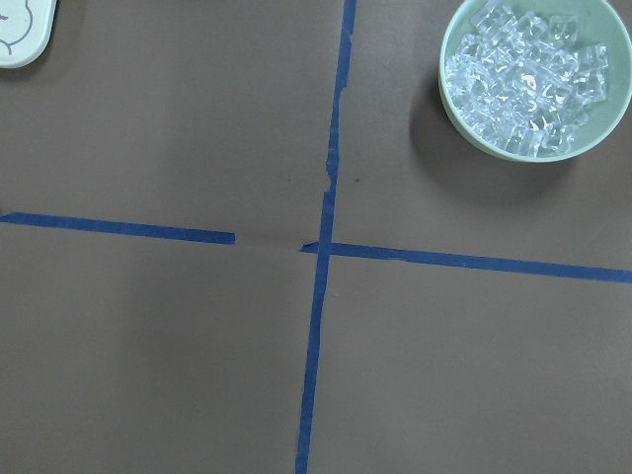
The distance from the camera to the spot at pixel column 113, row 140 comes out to 14.6 inches.
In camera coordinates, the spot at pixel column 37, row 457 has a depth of 14.2 inches.
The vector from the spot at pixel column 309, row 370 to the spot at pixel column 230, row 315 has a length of 3.0 inches.
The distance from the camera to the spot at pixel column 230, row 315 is 14.3 inches.
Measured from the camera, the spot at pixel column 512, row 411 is 14.1 inches away.
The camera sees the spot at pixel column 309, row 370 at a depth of 14.2 inches.
